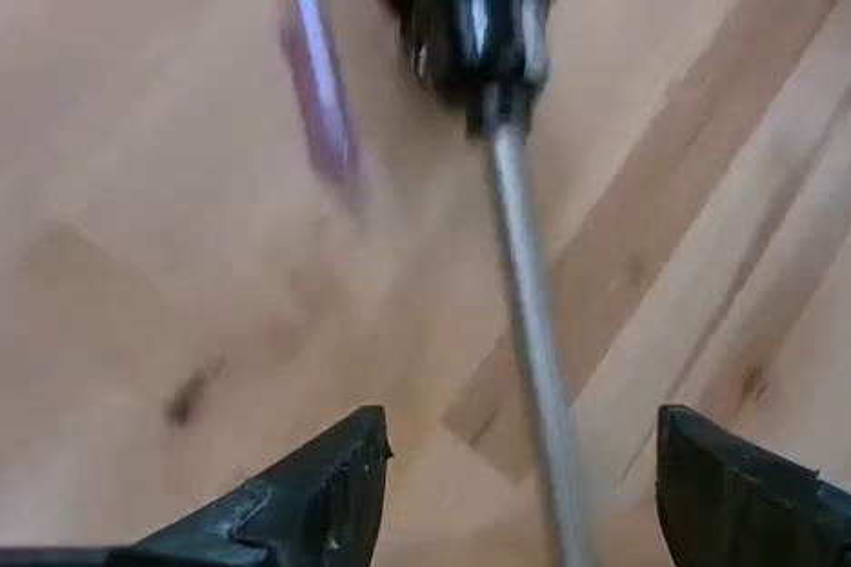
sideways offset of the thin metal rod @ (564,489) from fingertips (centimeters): 2.8 right
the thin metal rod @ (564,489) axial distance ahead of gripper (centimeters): 10.6
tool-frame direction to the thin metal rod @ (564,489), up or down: down
